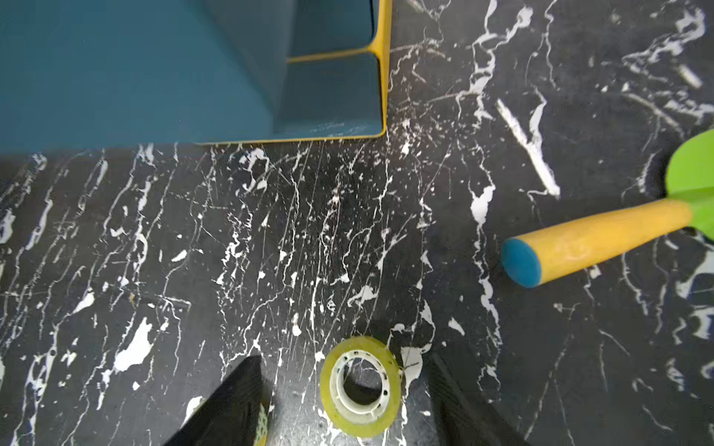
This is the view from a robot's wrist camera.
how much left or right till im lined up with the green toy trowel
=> Right: 9.7 cm.
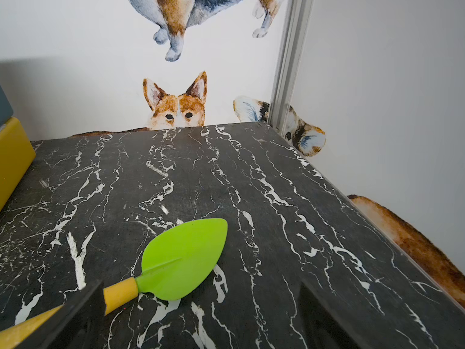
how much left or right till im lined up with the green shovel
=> Left: 2.4 cm.
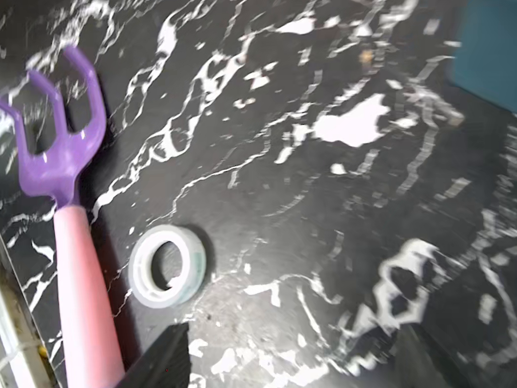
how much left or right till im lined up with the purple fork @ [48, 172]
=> Left: 16.5 cm.
